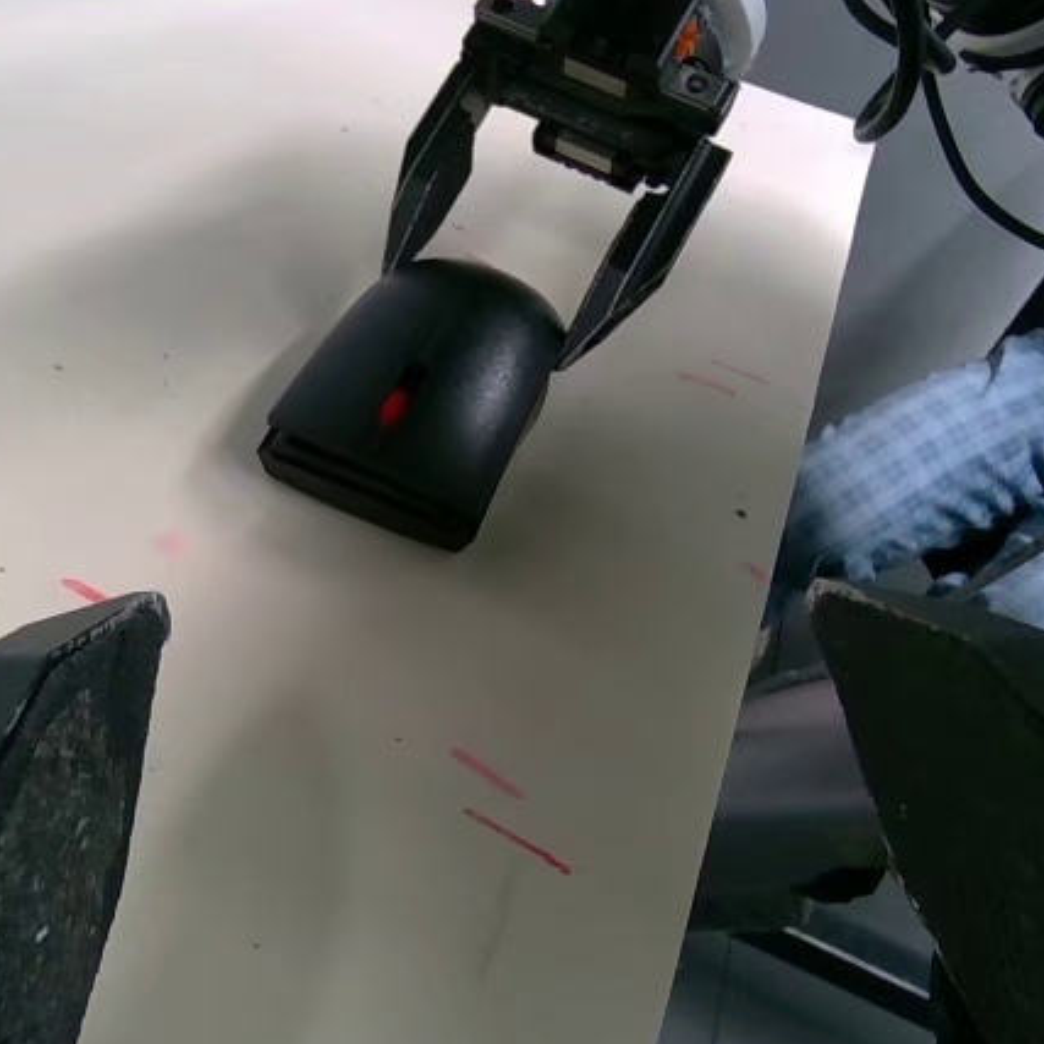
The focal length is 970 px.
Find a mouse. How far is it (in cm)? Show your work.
Location: (402, 424)
Endpoints: (324, 342), (518, 439)
Size in pixels = √((518 − 324)² + (439 − 342)²) = 217 px
Physical size ≈ 5.6 cm
Depth = focal length × physical size ÷ size in pixels = 970 × 5.6 ÷ 217 = 25.0 cm
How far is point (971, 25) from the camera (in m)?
0.311
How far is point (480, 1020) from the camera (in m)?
0.149
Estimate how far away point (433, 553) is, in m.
0.232
